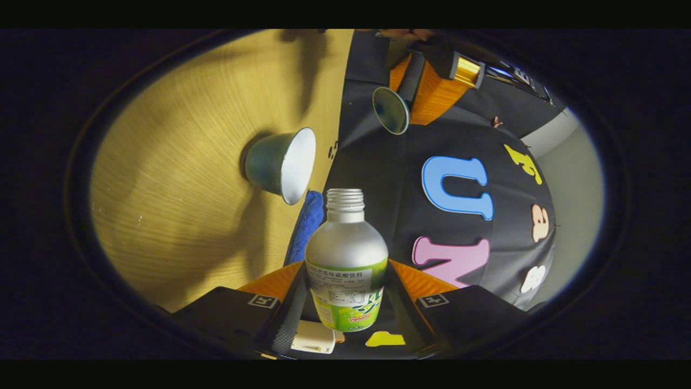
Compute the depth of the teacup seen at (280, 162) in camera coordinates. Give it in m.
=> 0.115 m.
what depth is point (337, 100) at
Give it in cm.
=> 36.7 cm.
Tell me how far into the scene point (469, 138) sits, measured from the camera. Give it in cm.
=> 45.0 cm.
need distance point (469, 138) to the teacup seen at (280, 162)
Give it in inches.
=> 28.2 in.
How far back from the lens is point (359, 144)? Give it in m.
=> 0.639 m.
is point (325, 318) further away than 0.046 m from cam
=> Yes.
